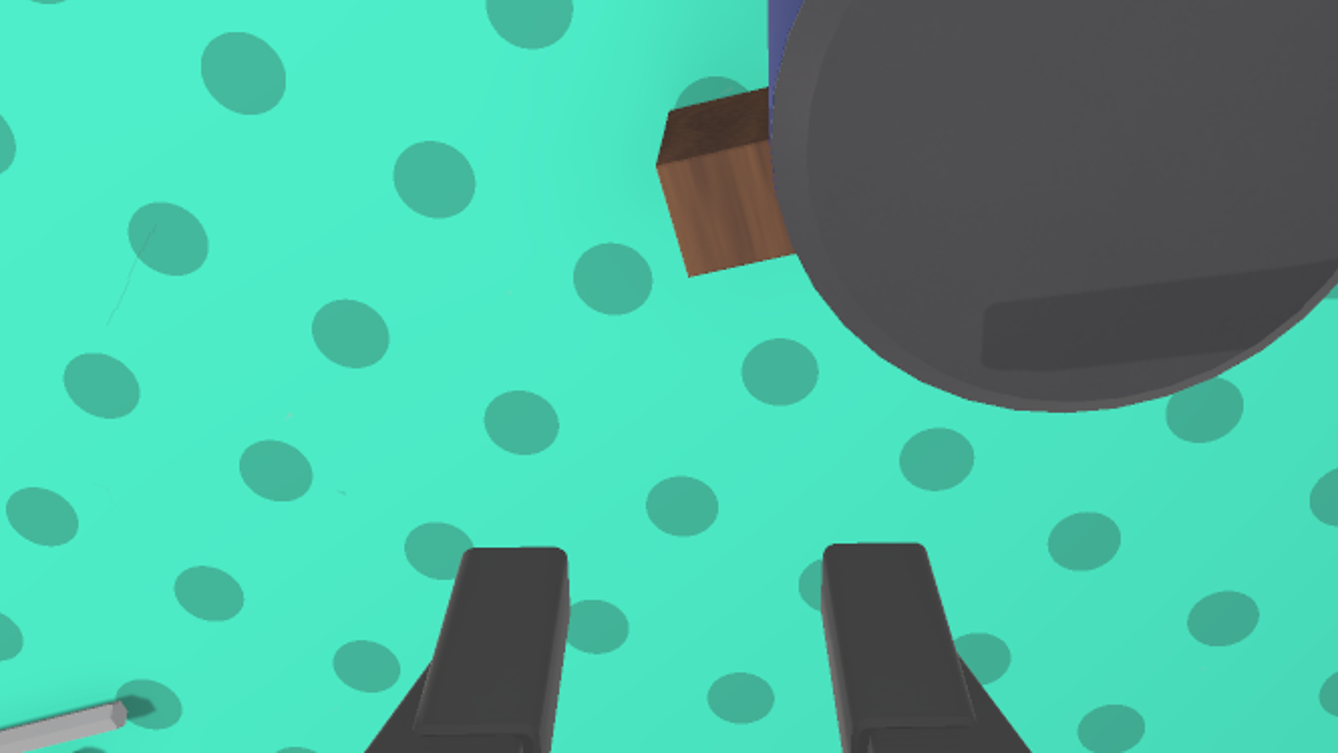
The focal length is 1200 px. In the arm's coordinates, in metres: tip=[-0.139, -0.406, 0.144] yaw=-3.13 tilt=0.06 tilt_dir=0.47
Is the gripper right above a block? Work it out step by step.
Block: pixel (723, 184)
Where the gripper would land: (726, 181)
Offset right in the image ≈ -0.001 m
Offset up in the image ≈ 0.000 m
Image right, in the arm's axes = (cos(yaw), sin(yaw)) = (cos(-3.13), sin(-3.13)) = (-1.000, -0.012)
Image up, in the arm's axes = (-sin(yaw), cos(yaw)) = (0.012, -1.000)
Move = offset right · image right + offset up · image up = -0.001 · (-1.000, -0.012) + 0.000 · (0.012, -1.000) = (0.001, 0.000) m
Goal = tip + move = (-0.139, -0.406) + (0.001, 0.000) = (-0.138, -0.406) m
Length of the move = √(0.001² + 0.000²) = 0.001 m
Lined up (within 0.02 m)? 0.001 < 0.02, so yes
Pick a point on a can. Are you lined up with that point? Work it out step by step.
Can: pixel (1079, 85)
Where the gripper would land: (726, 181)
Offset right in the image ≈ 0.040 m
Offset up in the image ≈ 0.040 m
Image right, in the arm's axes = (cos(yaw), sin(yaw)) = (cos(-3.13), sin(-3.13)) = (-1.000, -0.012)
Image up, in the arm's axes = (-sin(yaw), cos(yaw)) = (0.012, -1.000)
Move = offset right · image right + offset up · image up = 0.040 · (-1.000, -0.012) + 0.040 · (0.012, -1.000) = (-0.040, -0.040) m
Goal = tip + move = (-0.139, -0.406) + (-0.040, -0.040) = (-0.179, -0.446) m
Length of the move = √((-0.040)² + (-0.040)²) = 0.057 m
Lined up (within 0.02 m)? 0.057 ≥ 0.02, so no
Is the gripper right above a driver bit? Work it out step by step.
Driver bit: pixel (41, 731)
Where the gripper would land: (726, 181)
Offset right in the image ≈ -0.180 m
Offset up in the image ≈ -0.168 m
Image right, in the arm's axes = (cos(yaw), sin(yaw)) = (cos(-3.13), sin(-3.13)) = (-1.000, -0.012)
Image up, in the arm's axes = (-sin(yaw), cos(yaw)) = (0.012, -1.000)
Move = offset right · image right + offset up · image up = -0.180 · (-1.000, -0.012) + (-0.168) · (0.012, -1.000) = (0.178, 0.170) m
Goal = tip + move = (-0.139, -0.406) + (0.178, 0.170) = (0.039, -0.236) m
Length of the move = √(0.178² + 0.170²) = 0.246 m
Lined up (within 0.02 m)? 0.246 ≥ 0.02, so no
